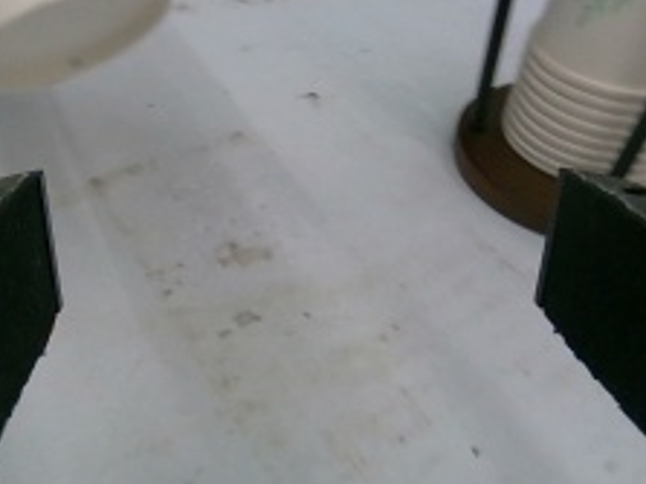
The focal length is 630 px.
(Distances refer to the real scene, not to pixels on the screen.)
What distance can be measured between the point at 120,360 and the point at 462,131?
177 millimetres

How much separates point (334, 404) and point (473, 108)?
0.517 feet

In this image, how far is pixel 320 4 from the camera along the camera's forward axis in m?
0.398

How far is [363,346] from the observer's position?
214mm

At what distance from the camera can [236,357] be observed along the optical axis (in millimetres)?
207

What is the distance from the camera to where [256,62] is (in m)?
0.343

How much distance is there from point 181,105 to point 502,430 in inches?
8.22

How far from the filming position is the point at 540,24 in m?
0.249

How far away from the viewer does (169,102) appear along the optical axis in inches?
12.19

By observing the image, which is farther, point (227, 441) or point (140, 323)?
point (140, 323)

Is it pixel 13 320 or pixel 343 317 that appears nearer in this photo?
pixel 13 320

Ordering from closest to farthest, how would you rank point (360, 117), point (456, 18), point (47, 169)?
point (47, 169) < point (360, 117) < point (456, 18)

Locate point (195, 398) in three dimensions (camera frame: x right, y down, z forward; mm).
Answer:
(-40, 49, 194)

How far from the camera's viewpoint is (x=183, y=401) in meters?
0.193

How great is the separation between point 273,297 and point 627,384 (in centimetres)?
14.6

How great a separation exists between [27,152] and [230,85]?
4.24 inches

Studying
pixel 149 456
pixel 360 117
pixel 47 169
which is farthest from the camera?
pixel 360 117

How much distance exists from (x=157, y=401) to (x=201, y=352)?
0.073 feet

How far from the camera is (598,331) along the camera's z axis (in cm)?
9.9

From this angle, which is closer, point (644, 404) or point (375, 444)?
point (644, 404)

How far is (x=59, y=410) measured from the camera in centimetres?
18.7

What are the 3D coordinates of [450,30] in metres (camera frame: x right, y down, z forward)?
(0.074, -0.125, 0.382)

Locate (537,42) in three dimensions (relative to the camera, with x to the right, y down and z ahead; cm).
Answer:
(8.1, -7.6, 25.1)
